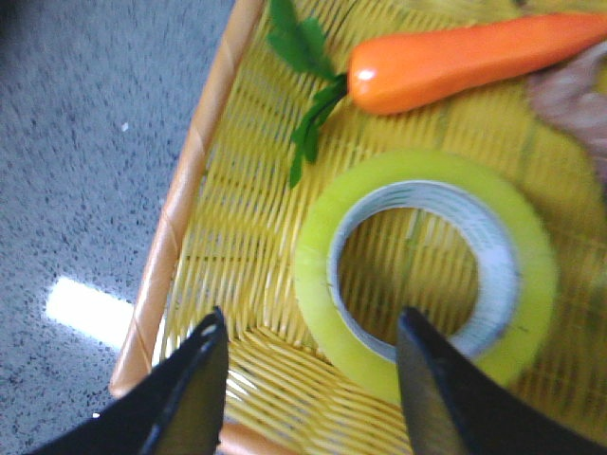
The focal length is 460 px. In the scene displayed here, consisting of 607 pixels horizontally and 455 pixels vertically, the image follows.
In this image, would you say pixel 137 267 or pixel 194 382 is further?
pixel 137 267

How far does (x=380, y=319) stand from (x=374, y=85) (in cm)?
12.3

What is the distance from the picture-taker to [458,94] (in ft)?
0.880

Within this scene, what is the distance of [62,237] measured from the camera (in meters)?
0.284

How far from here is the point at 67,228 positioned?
0.285 metres

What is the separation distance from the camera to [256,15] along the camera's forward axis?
0.232 meters

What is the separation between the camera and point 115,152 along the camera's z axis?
0.958 ft

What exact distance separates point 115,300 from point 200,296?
8.0 cm

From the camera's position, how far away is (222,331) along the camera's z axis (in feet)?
0.339

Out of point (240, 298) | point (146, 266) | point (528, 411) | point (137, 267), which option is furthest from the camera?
point (137, 267)

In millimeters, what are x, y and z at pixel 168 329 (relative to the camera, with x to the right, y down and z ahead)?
(-62, 50, 207)

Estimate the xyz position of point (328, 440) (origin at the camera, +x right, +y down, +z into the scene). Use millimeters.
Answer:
(9, 91, 192)

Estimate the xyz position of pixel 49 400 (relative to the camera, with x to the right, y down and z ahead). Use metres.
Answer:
(-0.146, 0.104, 0.265)

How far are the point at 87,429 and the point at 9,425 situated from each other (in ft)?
0.830

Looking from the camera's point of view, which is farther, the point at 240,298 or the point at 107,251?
the point at 107,251

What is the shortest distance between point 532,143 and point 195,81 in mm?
204

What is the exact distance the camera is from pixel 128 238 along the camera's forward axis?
0.917 feet

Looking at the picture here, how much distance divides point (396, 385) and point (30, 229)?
235mm

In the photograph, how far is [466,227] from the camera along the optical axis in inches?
9.03

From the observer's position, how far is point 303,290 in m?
0.204

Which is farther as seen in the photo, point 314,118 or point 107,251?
point 107,251

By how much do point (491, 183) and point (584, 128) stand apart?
68 mm

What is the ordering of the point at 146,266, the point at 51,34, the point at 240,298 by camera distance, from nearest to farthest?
the point at 146,266 < the point at 240,298 < the point at 51,34
